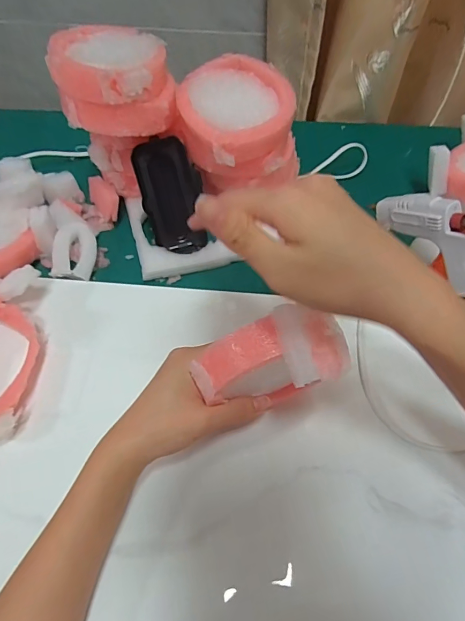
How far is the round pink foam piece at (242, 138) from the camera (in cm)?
36.9
